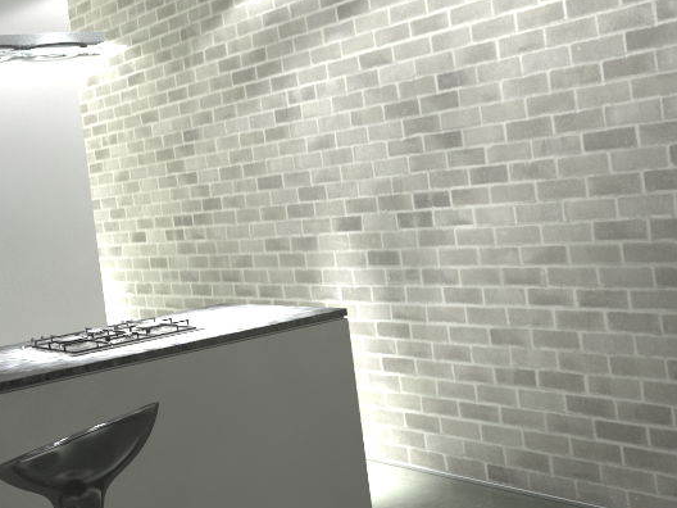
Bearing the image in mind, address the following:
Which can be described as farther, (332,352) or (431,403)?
(431,403)

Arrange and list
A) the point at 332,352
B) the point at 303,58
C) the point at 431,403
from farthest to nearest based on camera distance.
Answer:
1. the point at 303,58
2. the point at 431,403
3. the point at 332,352

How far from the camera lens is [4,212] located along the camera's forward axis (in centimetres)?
533

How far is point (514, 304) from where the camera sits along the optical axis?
4.88m

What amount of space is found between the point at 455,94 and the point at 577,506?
70.7 inches

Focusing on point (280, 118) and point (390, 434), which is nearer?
point (390, 434)

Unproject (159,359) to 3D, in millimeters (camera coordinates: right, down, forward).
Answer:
(-579, 340, 3702)

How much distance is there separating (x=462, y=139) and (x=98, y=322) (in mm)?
2017

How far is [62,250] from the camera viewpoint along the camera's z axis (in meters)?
5.50

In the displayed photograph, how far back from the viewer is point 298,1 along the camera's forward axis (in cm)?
583

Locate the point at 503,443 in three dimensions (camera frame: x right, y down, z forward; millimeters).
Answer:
(720, 824, 5067)

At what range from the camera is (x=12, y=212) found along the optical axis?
211 inches

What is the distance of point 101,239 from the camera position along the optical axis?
824 centimetres

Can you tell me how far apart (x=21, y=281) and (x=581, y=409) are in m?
2.63

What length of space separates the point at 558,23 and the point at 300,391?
1755 millimetres

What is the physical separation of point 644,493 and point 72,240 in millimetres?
2862

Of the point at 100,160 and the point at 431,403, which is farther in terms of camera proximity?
the point at 100,160

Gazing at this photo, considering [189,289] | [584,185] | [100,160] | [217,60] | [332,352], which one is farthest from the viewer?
[100,160]

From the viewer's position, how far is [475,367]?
202 inches

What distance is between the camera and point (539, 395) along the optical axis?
4841mm

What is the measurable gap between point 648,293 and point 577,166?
564 mm

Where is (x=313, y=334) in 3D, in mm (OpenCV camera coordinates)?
(-89, 281, 4048)

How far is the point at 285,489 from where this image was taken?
3974 millimetres
